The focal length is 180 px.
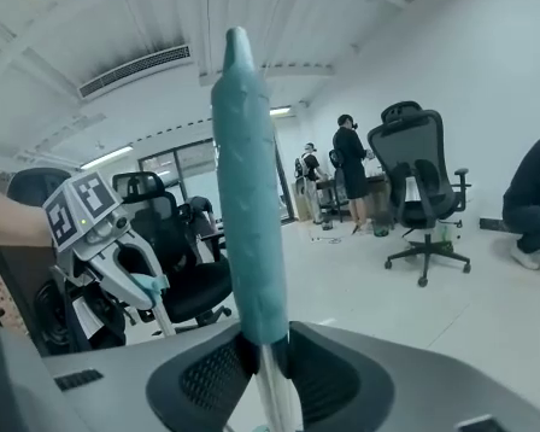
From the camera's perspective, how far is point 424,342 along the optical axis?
1.864ft

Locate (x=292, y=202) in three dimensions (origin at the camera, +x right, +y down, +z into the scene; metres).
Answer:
(0.560, -0.354, 4.566)

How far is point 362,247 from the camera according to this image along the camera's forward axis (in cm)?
189.0

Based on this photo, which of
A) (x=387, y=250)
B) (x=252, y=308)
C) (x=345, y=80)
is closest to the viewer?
(x=252, y=308)

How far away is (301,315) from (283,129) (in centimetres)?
425.8

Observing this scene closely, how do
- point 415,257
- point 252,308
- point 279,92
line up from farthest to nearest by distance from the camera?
point 279,92, point 415,257, point 252,308

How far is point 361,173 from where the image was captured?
2272mm

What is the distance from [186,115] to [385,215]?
395.2 cm

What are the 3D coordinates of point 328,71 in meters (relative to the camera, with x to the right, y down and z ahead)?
(1.035, -2.634, 2.771)

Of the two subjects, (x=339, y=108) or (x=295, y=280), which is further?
(x=339, y=108)

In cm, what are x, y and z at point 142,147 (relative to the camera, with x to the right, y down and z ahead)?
(-294.9, -162.3, 365.9)

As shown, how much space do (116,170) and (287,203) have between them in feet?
14.035

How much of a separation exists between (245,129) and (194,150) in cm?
473.6

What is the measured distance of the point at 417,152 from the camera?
0.929m

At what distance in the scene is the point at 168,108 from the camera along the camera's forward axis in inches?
106.50

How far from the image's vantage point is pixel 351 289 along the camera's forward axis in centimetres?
121.0

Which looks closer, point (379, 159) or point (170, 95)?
point (379, 159)

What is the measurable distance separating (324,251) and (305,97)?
3.597 meters

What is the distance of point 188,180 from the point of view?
4.163 m

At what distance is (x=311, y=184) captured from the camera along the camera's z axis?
3388mm

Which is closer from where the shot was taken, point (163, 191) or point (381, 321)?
point (381, 321)

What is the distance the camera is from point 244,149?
0.064 m

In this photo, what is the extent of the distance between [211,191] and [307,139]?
260.9 cm
